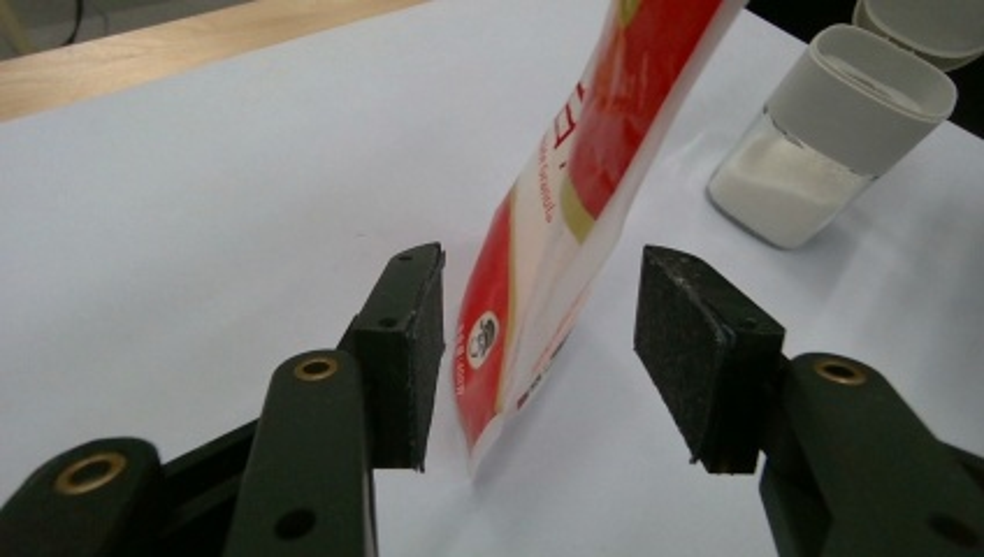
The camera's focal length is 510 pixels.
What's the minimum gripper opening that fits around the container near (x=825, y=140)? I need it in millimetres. About 69 millimetres across.
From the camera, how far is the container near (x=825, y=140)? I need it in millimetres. It's about 258 millimetres away.
